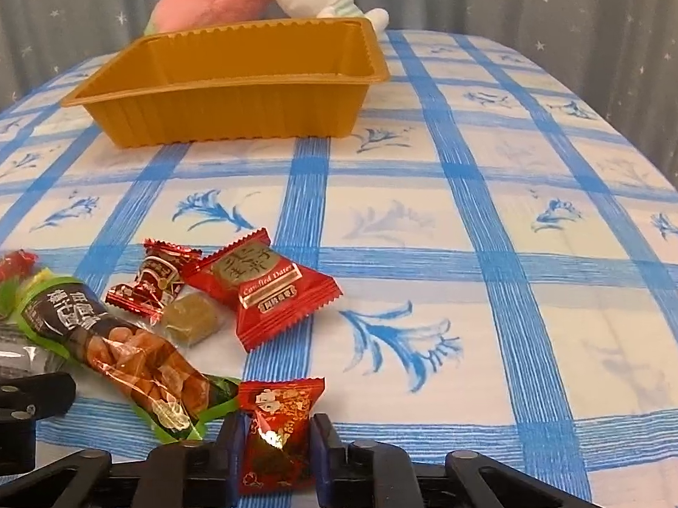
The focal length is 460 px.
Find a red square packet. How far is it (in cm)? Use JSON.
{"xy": [278, 442], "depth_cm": 13.4}
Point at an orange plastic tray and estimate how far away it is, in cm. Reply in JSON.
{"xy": [278, 77], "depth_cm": 29.6}
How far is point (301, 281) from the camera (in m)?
0.200
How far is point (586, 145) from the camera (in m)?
0.332
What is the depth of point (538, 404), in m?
0.167
